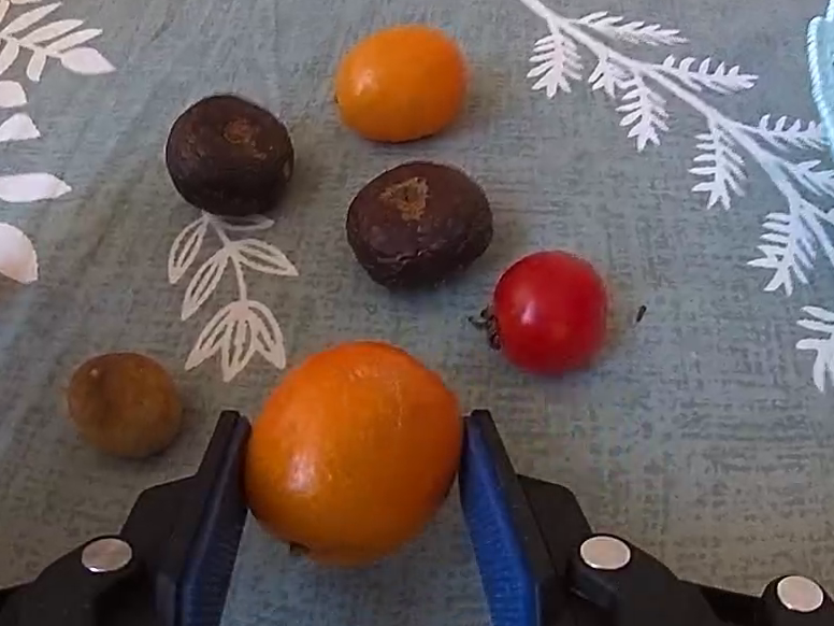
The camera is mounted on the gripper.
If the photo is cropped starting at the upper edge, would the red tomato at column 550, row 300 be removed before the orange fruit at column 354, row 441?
yes
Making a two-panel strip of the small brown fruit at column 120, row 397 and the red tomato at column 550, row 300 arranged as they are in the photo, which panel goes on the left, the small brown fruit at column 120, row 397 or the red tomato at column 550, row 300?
the small brown fruit
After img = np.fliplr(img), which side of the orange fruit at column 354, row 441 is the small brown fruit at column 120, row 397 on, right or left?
right
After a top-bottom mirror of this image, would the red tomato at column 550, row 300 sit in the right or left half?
right
